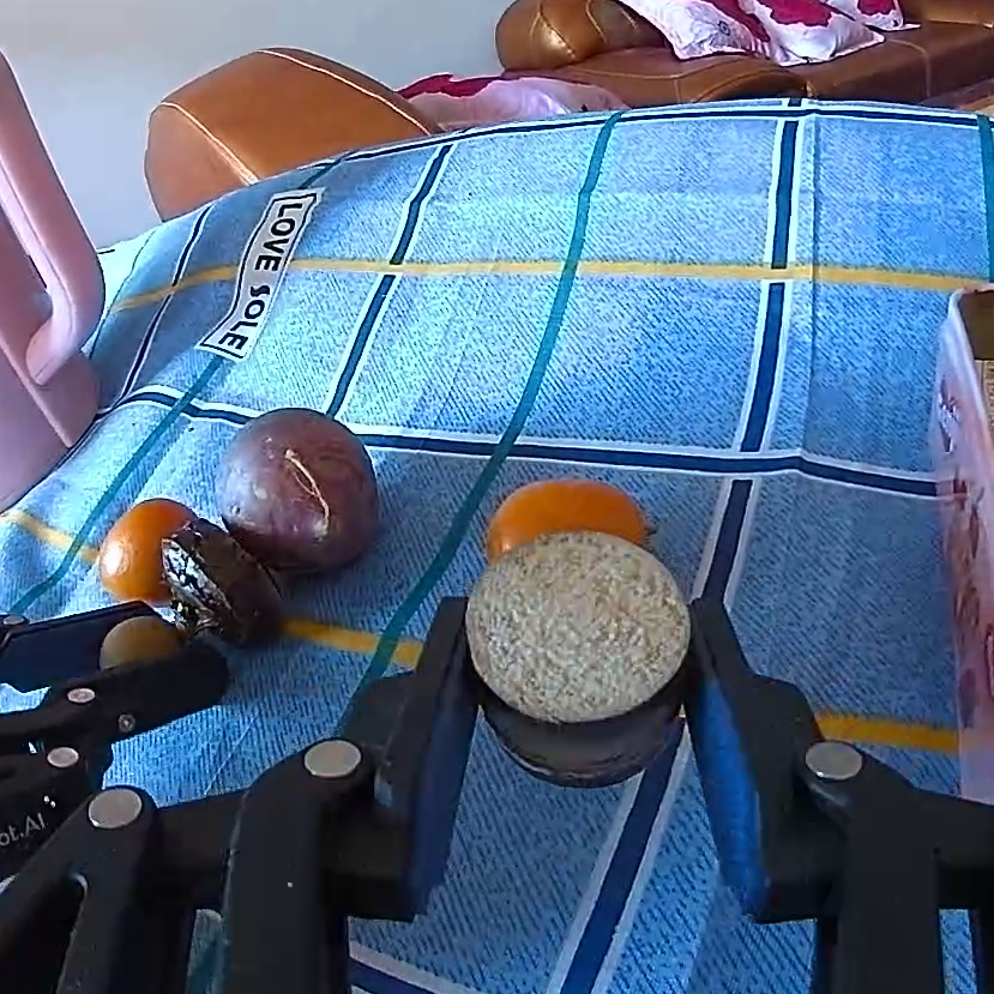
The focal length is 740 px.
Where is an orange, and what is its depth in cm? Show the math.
Position in the image: (542, 508)
Edge pixels: (489, 523), (639, 509)
Apparent size = √((639 − 489)² + (523 − 509)²) = 151 px
Physical size ≈ 3.6 cm
Distance = focal length × physical size ÷ apparent size = 740 × 3.6 ÷ 151 = 17.6 cm
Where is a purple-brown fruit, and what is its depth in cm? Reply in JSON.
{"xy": [296, 475], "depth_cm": 18.4}
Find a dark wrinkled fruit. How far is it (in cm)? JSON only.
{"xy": [222, 589], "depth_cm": 17.3}
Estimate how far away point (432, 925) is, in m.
0.12
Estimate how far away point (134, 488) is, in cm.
25.5
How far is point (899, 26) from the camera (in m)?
2.31
